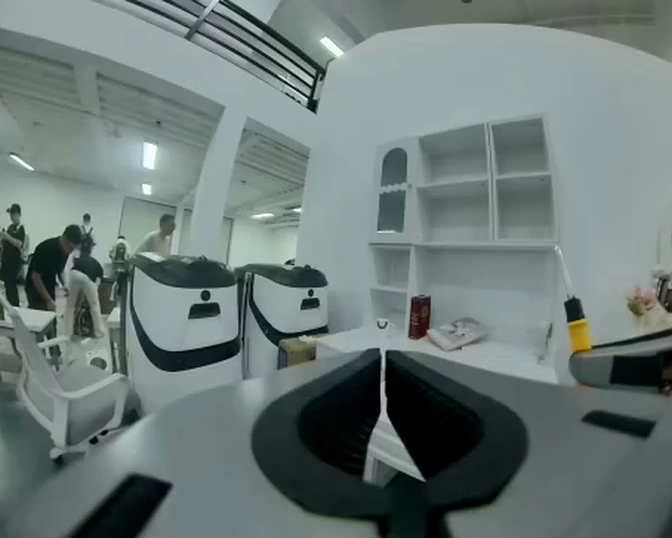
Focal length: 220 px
What's the z-distance of the spot at <521, 64> from the camera, in inches? Number only. 29.8
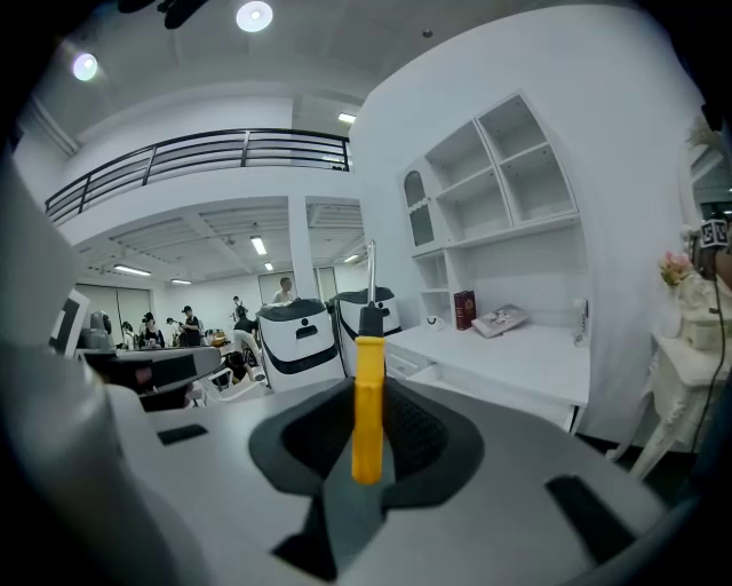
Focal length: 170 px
What's the z-distance of the yellow handle at <366, 402> from the camera, in inches? Number only. 3.8
